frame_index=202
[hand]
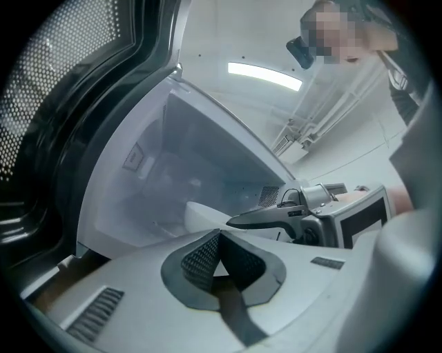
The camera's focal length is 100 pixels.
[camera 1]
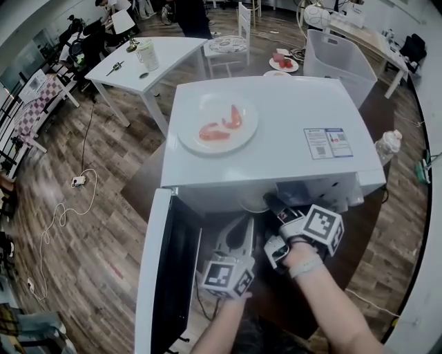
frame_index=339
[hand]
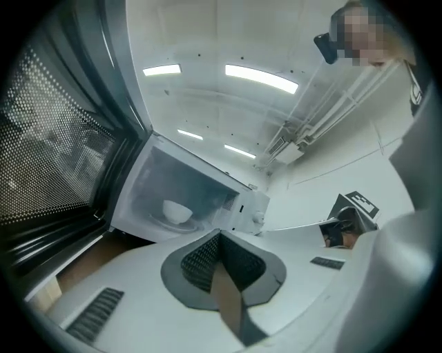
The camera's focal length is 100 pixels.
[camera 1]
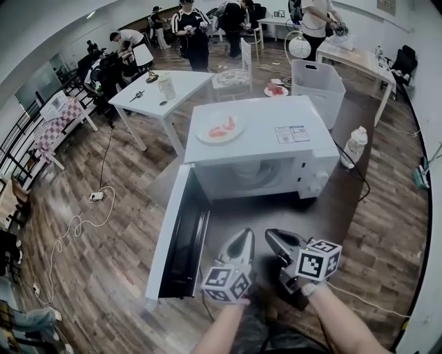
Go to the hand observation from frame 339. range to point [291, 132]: 240 cm
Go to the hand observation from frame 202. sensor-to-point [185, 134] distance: 19 cm
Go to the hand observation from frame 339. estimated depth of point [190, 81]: 225 cm
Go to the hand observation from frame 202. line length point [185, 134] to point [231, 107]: 315 cm
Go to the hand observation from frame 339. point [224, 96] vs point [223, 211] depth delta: 204 cm
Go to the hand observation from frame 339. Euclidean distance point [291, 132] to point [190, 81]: 314 cm
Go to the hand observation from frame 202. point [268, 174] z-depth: 21 cm
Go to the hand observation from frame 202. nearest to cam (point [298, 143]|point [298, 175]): Point [298, 143]
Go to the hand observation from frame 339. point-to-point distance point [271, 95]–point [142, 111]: 281 cm
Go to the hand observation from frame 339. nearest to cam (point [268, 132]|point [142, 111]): Point [142, 111]
